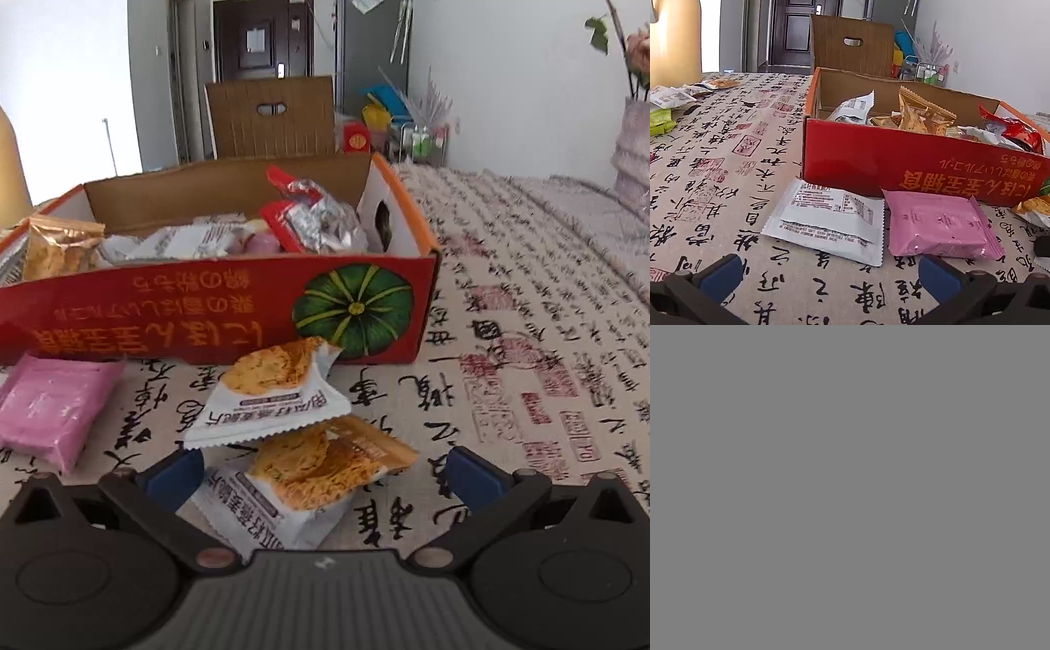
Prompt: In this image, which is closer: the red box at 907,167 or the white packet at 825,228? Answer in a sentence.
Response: Weighing the red box at 907,167 against the white packet at 825,228 for camera distance, the nearer is the white packet.

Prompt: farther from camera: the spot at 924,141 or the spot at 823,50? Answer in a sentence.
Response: Between the spot at 924,141 and the spot at 823,50, the one lying at greater depth is the spot at 823,50.

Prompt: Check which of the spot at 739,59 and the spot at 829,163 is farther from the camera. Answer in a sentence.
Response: Of the two, the spot at 739,59 and the spot at 829,163, the farther is the spot at 739,59.

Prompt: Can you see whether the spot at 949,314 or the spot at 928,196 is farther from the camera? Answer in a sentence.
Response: Between the spot at 928,196 and the spot at 949,314, the one that lies farther from the camera is the spot at 928,196.

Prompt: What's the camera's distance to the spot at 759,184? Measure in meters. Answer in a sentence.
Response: Seen from the camera, the spot at 759,184 lies at a depth of 0.242 meters.

